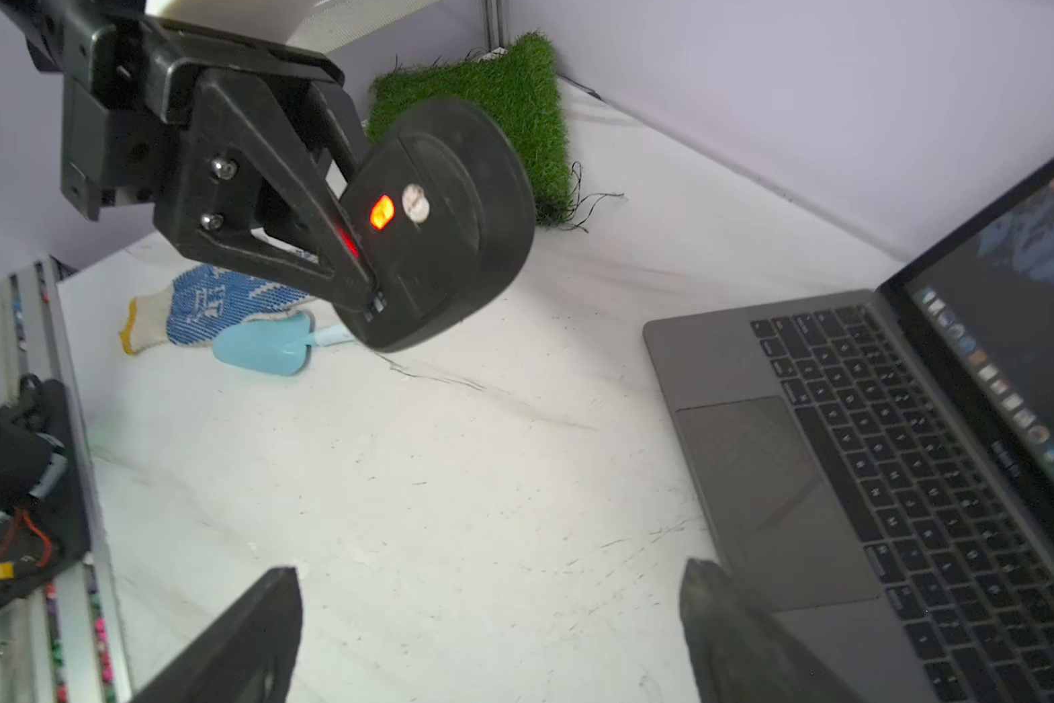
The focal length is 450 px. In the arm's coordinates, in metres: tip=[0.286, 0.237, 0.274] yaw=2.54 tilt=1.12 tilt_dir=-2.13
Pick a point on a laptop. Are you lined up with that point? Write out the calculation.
Laptop: pixel (906, 427)
Where the gripper would land, going straight down: (517, 669)
Gap right in the picture ≈ 0.299 m
Gap up in the picture ≈ 0.140 m
Picture right, in the arm's axes = (cos(yaw), sin(yaw)) = (cos(2.54), sin(2.54)) = (-0.824, 0.566)
Picture up, in the arm's axes = (-sin(yaw), cos(yaw)) = (-0.566, -0.824)
Move = gap right × picture right + gap up × picture up = 0.299 × (-0.824, 0.566) + 0.140 × (-0.566, -0.824) = (-0.326, 0.054) m
New position = tip + move = (0.286, 0.237) + (-0.326, 0.054) = (-0.040, 0.291) m
Length of the move = √((-0.326)² + 0.054²) = 0.330 m
Lined up (within 0.02 m)? 0.330 ≥ 0.02, so no
